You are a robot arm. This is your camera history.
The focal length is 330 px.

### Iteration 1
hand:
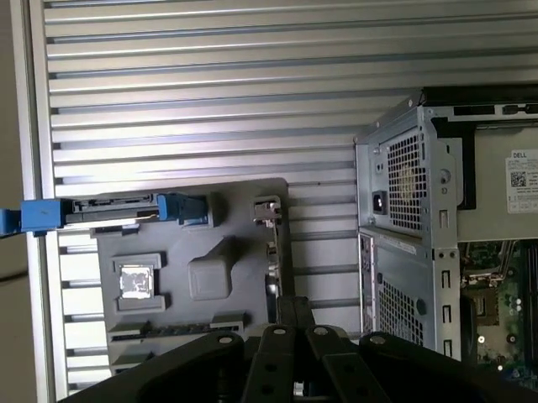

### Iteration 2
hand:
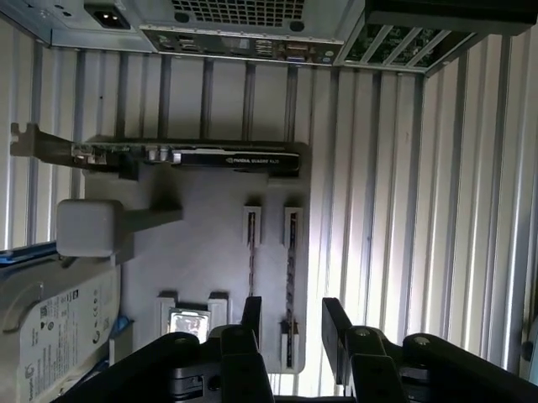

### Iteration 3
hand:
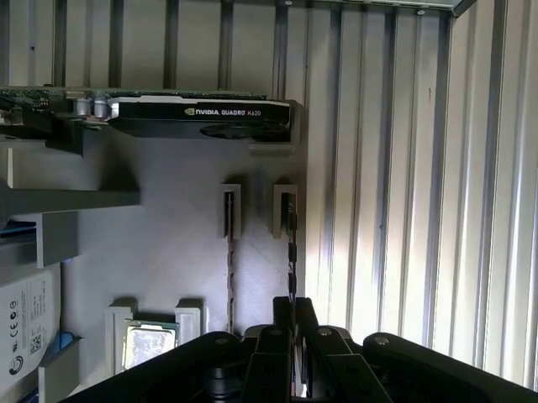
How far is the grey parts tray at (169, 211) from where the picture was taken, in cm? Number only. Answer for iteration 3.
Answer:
23.2
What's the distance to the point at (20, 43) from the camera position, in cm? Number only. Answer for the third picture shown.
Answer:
23.2

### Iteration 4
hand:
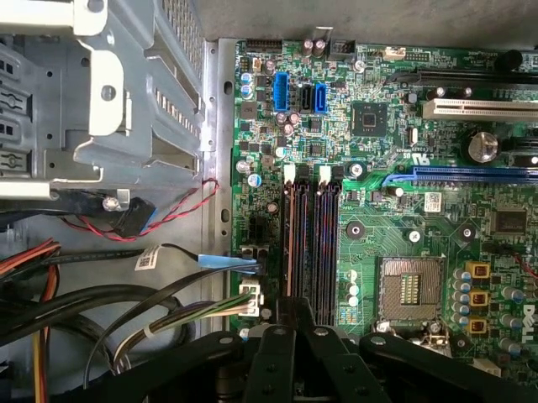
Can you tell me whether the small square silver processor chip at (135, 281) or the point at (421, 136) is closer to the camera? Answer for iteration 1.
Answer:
point at (421, 136)
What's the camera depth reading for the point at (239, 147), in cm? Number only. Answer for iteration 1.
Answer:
37.4
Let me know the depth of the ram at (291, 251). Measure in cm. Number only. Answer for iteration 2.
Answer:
30.6
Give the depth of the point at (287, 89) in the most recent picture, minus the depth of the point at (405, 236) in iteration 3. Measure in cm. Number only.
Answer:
-3.8
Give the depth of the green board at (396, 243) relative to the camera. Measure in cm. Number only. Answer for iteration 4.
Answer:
21.7
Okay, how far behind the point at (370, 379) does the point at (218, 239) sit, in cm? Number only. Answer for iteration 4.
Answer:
14.2
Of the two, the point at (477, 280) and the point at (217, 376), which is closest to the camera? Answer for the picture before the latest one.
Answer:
point at (217, 376)
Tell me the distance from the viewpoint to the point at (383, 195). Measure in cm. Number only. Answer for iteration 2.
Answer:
31.2
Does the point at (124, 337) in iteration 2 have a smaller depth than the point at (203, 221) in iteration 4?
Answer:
Nope.
